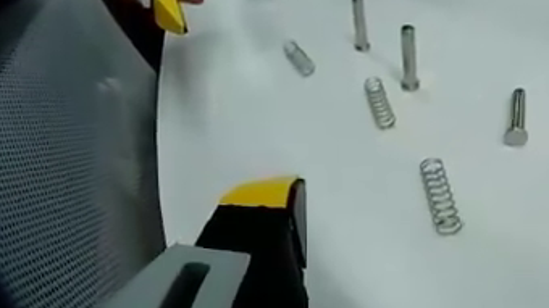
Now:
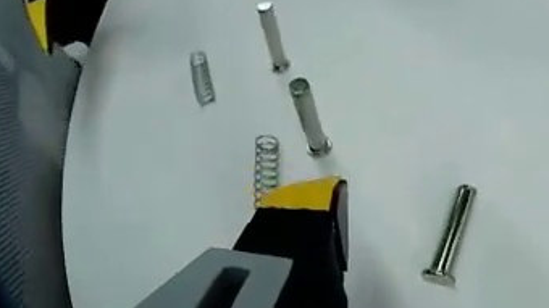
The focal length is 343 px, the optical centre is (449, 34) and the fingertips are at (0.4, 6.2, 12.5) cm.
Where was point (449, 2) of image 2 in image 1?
[474, 5]
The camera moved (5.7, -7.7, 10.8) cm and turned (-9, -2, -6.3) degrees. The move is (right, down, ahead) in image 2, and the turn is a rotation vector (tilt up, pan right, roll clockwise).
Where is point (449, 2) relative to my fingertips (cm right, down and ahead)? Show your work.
In image 1: (474, 5)
Lens distortion: small
Corrected for the turn = (474, 5) rotated by (9, 2, 6.3) degrees = (493, -47)
Disparity in y = -47 - 2 = -49 px
Pixels from centre = -47 - 34 = -81 px
Depth = (focal length * move down - pixels from centre * move ahead) / disparity = (343 * (-7.7) - (-81) * 10.8) / (-49) = (-2641.1 - (-874.8)) / (-49) = -1766.3 / (-49) = 36.0 cm
Right of the camera = (x - centre x) * depth / focal length = (449 - 449) * 36.0 / 343 = 0.0 cm
Down from the camera = (y - centre y) * depth / focal length = (2 - 34) * 36.0 / 343 = -3.4 cm
Offset = (right, down, depth) - fingertips = (0.0, -3.4, 36.0) - (0.4, 6.2, 12.5) = (-0.4, -9.6, 23.5) cm
Would closing now pinch that exact spot? no
